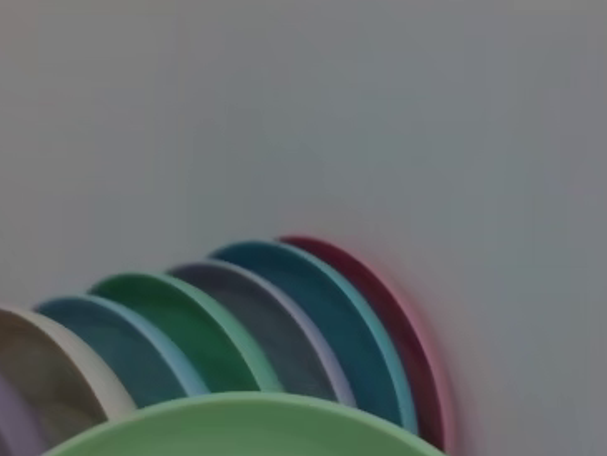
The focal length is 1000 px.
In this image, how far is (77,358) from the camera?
0.398m

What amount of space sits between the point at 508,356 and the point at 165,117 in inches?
9.73

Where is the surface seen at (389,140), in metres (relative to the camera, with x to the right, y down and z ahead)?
(0.043, -0.043, 0.499)

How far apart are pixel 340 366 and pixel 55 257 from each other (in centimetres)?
28.7

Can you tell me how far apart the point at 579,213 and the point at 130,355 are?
0.670ft

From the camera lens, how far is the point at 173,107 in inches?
23.19

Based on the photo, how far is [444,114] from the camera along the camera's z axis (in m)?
0.477

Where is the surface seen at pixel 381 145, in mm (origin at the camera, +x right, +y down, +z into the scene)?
(39, -41, 503)

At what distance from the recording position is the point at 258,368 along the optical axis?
0.431m

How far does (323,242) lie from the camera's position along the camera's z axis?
0.537 m

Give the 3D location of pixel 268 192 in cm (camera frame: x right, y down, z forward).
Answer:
(-1.9, -2.0, 55.6)

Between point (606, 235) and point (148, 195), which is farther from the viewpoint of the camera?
point (148, 195)

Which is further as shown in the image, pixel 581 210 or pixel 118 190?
pixel 118 190

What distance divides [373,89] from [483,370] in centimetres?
14.9

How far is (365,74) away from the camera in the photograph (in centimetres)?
50.2

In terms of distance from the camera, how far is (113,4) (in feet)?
1.981

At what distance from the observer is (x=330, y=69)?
0.515 metres

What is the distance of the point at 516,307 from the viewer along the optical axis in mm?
470

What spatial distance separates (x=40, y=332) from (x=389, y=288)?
18.0 cm

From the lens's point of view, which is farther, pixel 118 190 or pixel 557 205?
pixel 118 190

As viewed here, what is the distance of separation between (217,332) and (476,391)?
0.139 m
